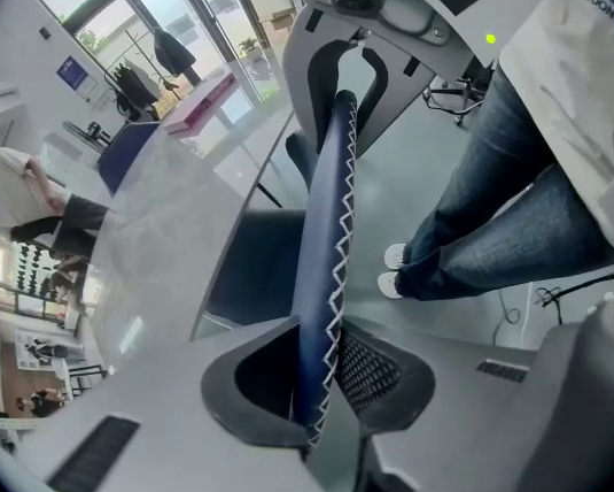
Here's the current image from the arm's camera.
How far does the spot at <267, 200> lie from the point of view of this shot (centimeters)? 116.5 cm
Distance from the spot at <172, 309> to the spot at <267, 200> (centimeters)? 104.0 cm
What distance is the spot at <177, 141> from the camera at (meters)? 0.364 m
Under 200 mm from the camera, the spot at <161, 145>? No
